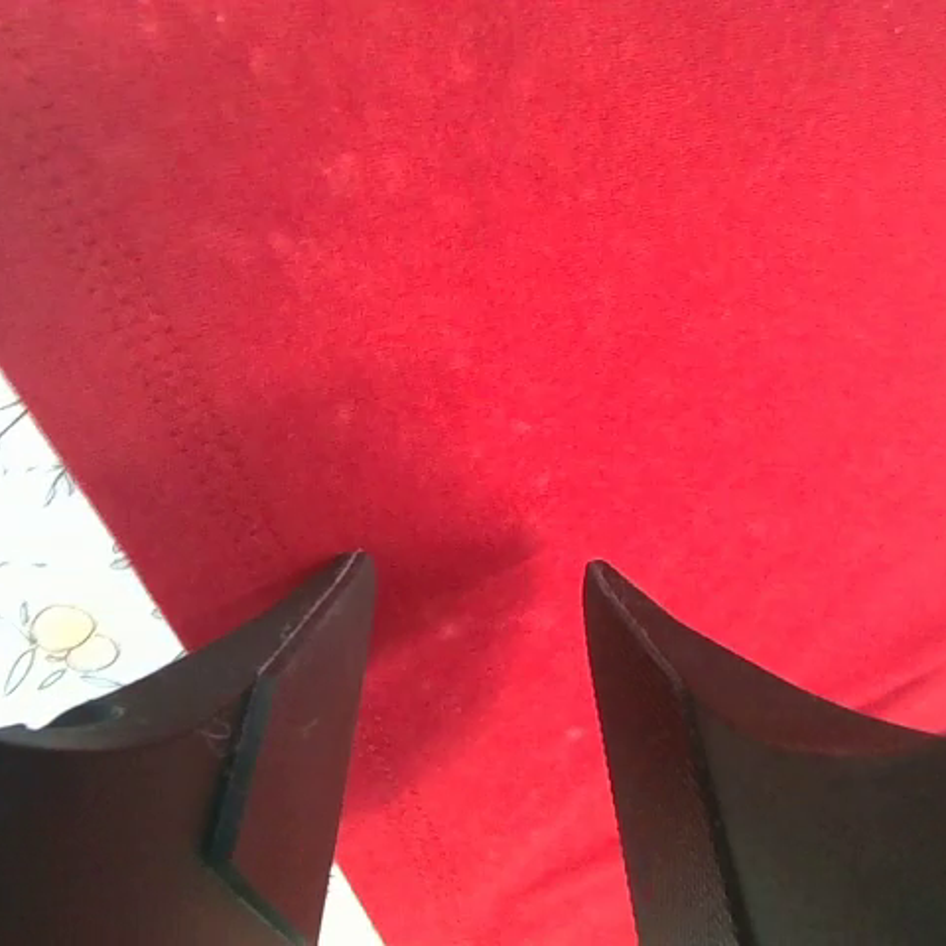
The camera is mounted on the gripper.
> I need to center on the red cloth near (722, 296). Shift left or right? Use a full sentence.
To center on the red cloth near (722, 296), the arm must translate right.
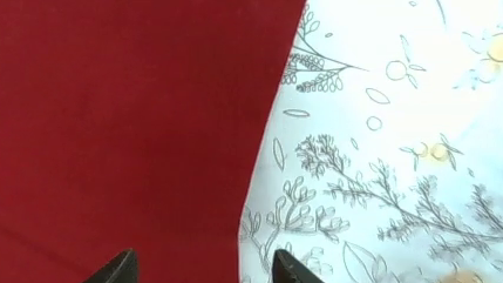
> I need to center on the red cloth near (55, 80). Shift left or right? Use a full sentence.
To center on the red cloth near (55, 80), the arm must translate left.
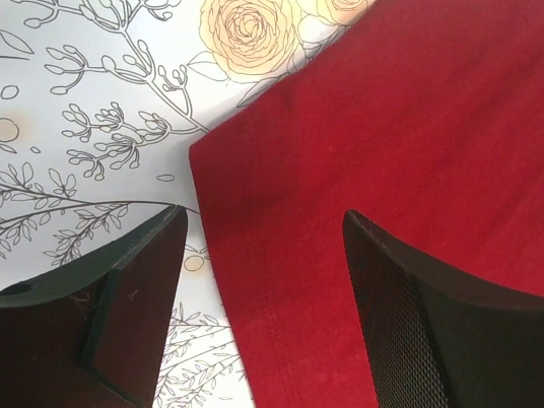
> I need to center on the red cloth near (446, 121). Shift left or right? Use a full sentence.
To center on the red cloth near (446, 121), the arm must translate right.
